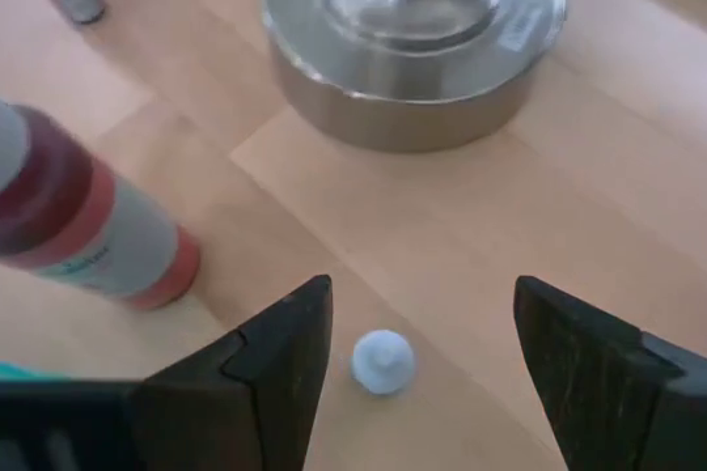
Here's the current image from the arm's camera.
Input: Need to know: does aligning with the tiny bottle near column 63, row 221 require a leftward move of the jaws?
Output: yes
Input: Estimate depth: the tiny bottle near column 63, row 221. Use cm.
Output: Approximately 9.6 centimeters.
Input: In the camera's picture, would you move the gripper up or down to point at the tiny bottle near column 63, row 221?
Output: Go up to aim at the tiny bottle near column 63, row 221.
